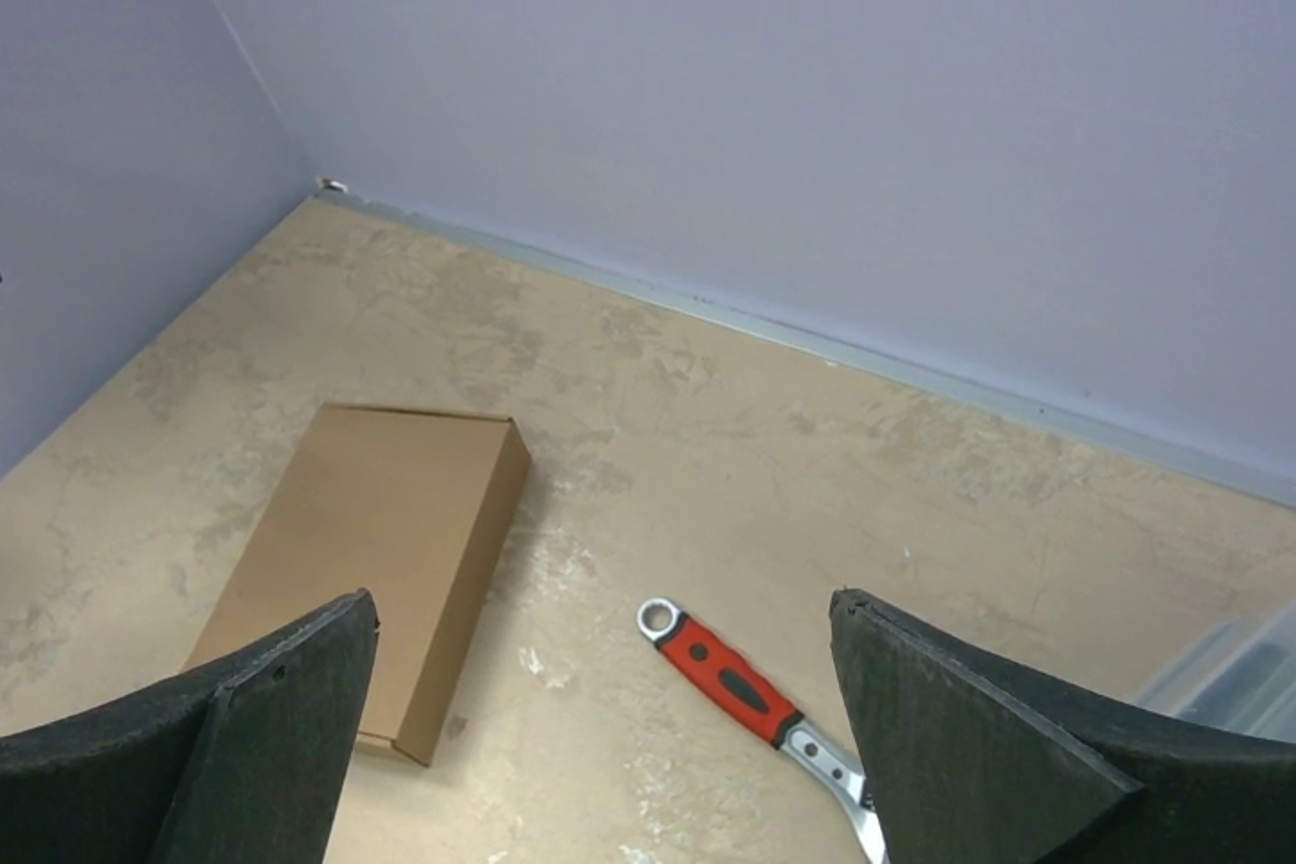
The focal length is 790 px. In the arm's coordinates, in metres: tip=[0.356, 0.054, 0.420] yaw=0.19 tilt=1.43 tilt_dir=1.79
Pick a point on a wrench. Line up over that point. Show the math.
Wrench: pixel (681, 638)
Spot straight below the gripper: (737, 862)
Offset right in the picture ≈ -0.027 m
Offset up in the picture ≈ 0.142 m
Picture right, in the arm's axes = (cos(yaw), sin(yaw)) = (cos(0.19), sin(0.19)) = (0.982, 0.189)
Picture up, in the arm's axes = (-sin(yaw), cos(yaw)) = (-0.189, 0.982)
Move = offset right · picture right + offset up · picture up = -0.027 · (0.982, 0.189) + 0.142 · (-0.189, 0.982) = (-0.053, 0.134) m
Goal = tip + move = (0.356, 0.054) + (-0.053, 0.134) = (0.303, 0.188) m
Distance to move = √((-0.053)² + 0.134²) = 0.144 m
Lined up already (within 0.02 m)? 0.144 ≥ 0.02, so no
